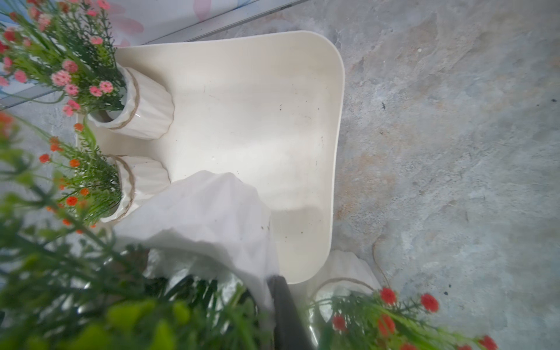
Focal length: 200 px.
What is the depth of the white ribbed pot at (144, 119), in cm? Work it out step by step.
True span ≈ 8.3 cm
Opposite edges: (121, 134), (152, 80)
Span in pixels = √((152 - 121)² + (134 - 80)²) = 62 px
Depth = focal length × true span / span in pixels = 200 × 8.3 / 62 = 26.8 cm
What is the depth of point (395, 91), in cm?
24.6
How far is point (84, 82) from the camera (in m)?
0.20
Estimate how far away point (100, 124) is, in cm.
24.7
